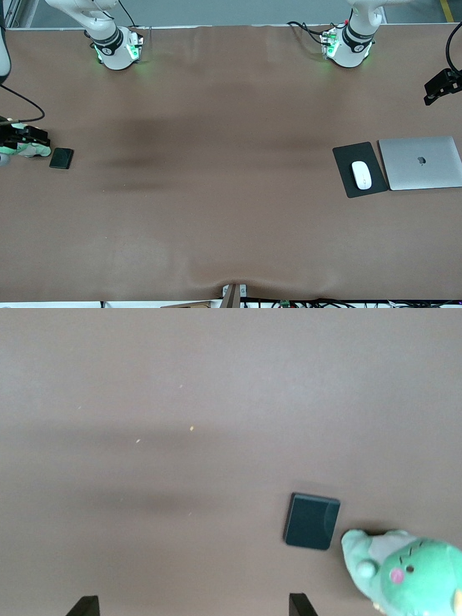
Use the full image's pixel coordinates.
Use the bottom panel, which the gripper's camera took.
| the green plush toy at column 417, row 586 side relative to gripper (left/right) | right |
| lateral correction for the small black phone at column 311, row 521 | right |
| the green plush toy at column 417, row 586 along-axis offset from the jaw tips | 17.3 centimeters |
